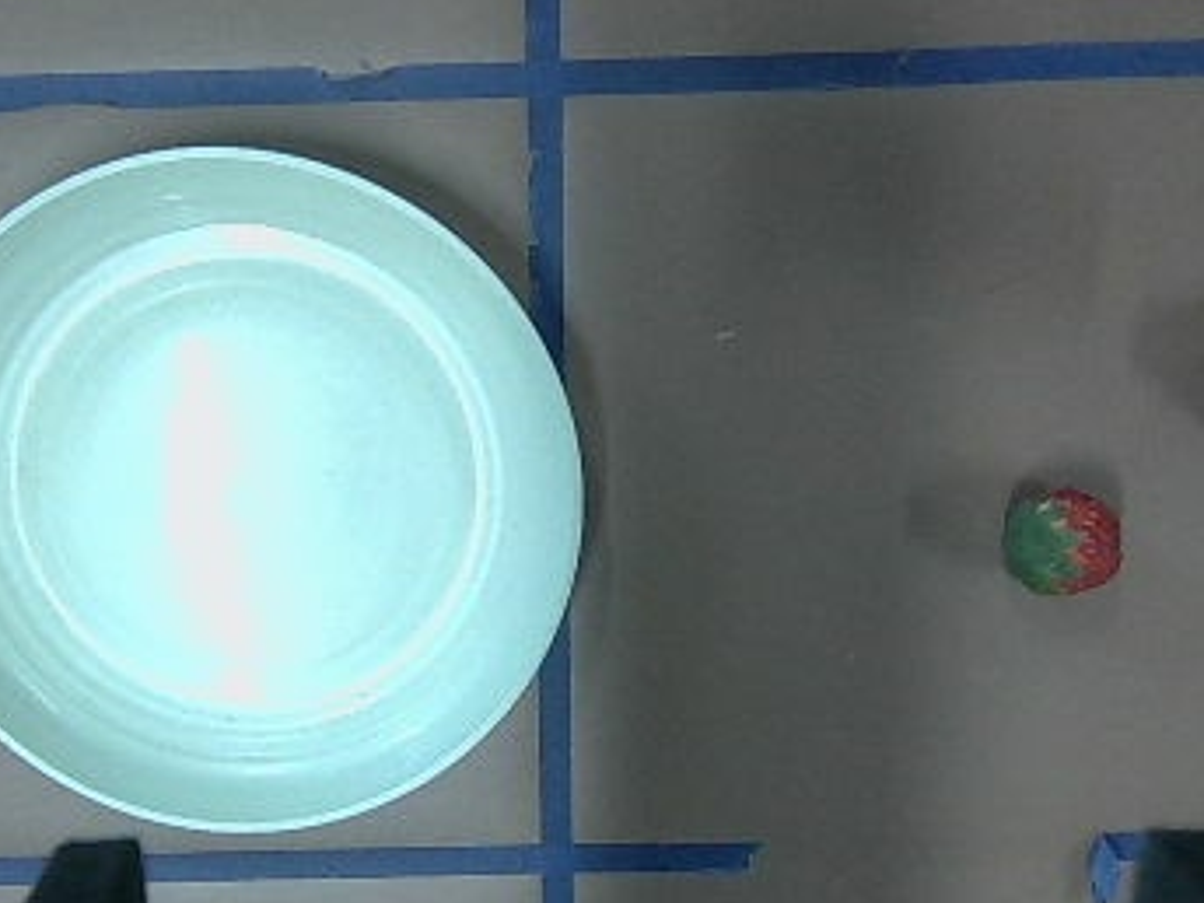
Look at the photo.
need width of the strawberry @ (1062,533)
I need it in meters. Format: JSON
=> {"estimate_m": 0.030}
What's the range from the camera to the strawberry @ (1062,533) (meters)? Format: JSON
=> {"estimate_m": 0.454}
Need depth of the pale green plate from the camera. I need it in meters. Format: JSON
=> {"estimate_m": 0.472}
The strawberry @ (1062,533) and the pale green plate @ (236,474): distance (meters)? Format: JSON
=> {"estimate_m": 0.233}
